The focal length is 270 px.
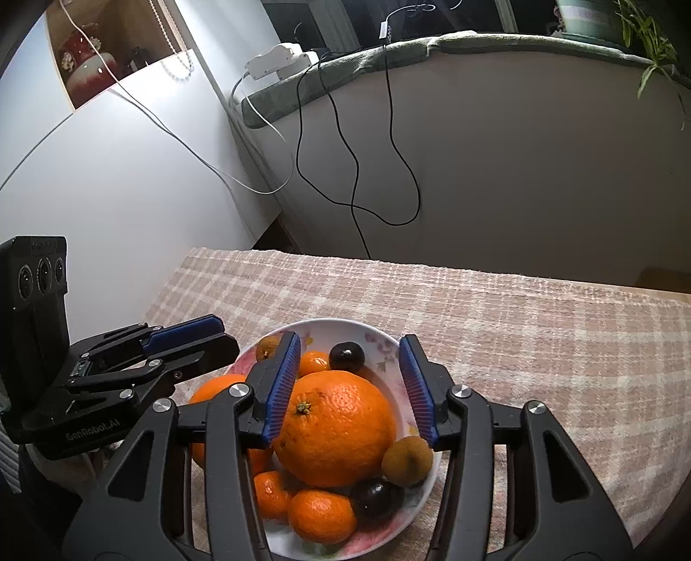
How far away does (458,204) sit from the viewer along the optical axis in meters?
0.473

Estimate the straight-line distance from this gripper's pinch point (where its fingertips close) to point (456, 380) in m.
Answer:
0.092

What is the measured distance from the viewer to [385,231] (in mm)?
602

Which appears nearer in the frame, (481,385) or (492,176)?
(481,385)

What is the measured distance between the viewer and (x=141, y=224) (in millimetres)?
384

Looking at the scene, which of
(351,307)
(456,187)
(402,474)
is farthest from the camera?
(456,187)

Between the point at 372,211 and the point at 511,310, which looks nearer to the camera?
the point at 511,310

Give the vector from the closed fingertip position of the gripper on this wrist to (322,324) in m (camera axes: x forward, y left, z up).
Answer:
(0.069, 0.019, -0.003)

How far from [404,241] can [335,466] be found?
54.3 centimetres

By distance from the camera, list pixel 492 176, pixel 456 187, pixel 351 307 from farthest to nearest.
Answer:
pixel 456 187 → pixel 492 176 → pixel 351 307

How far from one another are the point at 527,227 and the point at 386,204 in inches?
11.80

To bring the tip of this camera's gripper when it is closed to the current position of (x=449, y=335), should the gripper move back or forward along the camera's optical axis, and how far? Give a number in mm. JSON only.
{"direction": "forward", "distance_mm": 61}

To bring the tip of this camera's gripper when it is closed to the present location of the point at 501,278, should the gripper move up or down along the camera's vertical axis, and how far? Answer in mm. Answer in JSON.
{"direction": "up", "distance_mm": 32}

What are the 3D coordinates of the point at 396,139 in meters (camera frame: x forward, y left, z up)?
(0.416, -0.086, 0.232)

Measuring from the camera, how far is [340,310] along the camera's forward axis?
0.244 m

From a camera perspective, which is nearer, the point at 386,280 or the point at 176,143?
the point at 386,280

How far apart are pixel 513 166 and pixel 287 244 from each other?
24.58 inches

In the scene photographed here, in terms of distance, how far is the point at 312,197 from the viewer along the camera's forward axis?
1.971 feet

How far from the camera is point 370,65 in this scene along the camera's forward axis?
32.1 cm

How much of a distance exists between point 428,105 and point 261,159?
41.3 cm

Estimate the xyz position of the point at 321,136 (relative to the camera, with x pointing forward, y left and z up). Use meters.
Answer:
(0.457, 0.049, 0.259)

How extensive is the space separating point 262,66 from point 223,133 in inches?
7.30

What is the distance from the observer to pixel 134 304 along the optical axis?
38.2 cm

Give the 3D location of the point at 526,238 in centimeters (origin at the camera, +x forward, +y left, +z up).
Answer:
(45.1, -36.5, 7.0)

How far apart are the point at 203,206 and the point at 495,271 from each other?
0.672 meters

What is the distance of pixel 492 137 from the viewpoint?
1.119ft

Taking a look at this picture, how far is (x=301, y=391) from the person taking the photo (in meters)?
0.136
